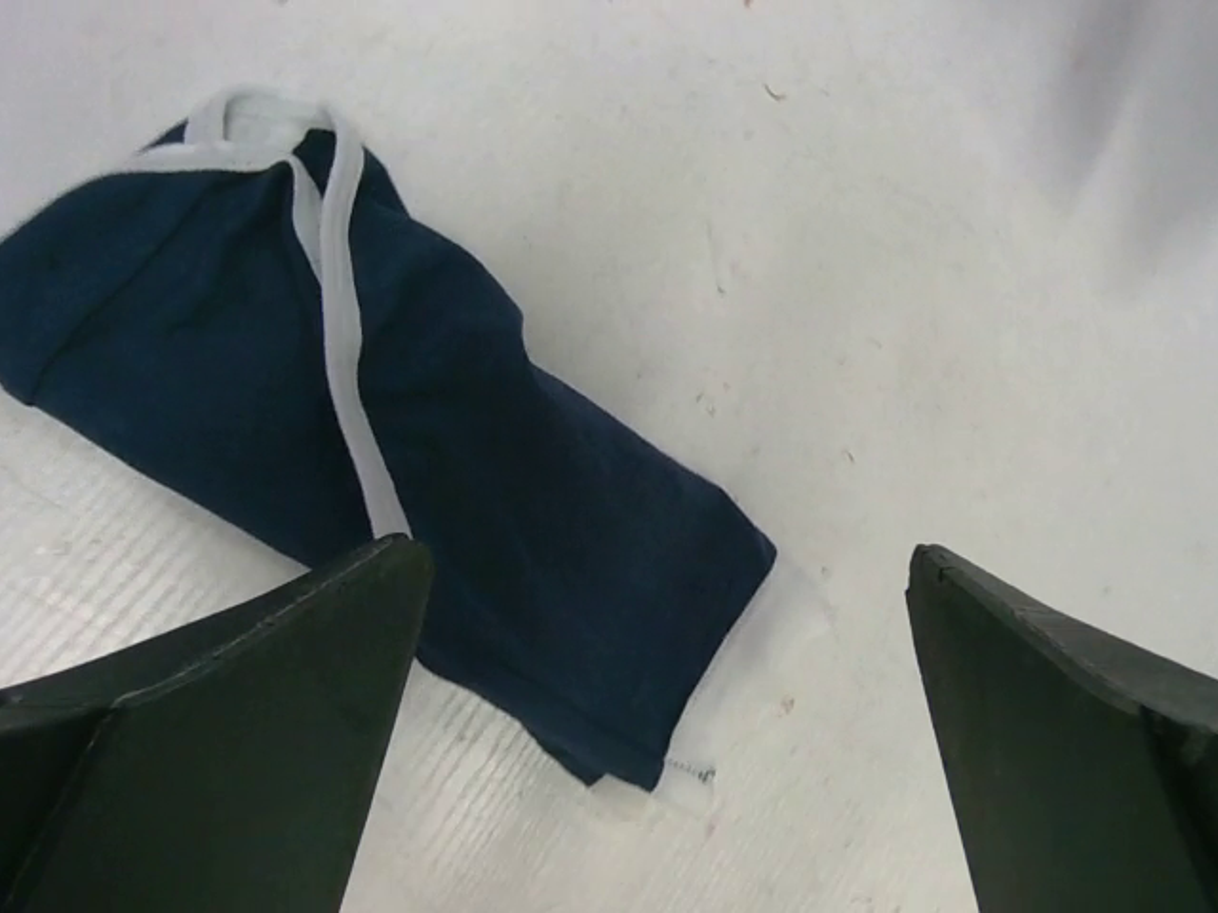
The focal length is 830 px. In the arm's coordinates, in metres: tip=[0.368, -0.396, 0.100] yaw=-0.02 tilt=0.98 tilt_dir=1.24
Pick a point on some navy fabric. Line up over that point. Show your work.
Navy fabric: pixel (139, 309)
Spot straight below the gripper: (559, 536)
Error right in the image ≈ -0.095 m
Error up in the image ≈ 0.051 m
Image right, in the arm's axes = (cos(yaw), sin(yaw)) = (cos(-0.02), sin(-0.02)) = (1.000, -0.020)
Image up, in the arm's axes = (-sin(yaw), cos(yaw)) = (0.020, 1.000)
Move = error right · image right + error up · image up = -0.095 · (1.000, -0.020) + 0.051 · (0.020, 1.000) = (-0.094, 0.053) m
New position = tip + move = (0.368, -0.396) + (-0.094, 0.053) = (0.274, -0.343) m
Length of the move = √((-0.094)² + 0.053²) = 0.108 m
Lined up to begin with (within 0.02 m)? 0.108 ≥ 0.02, so no
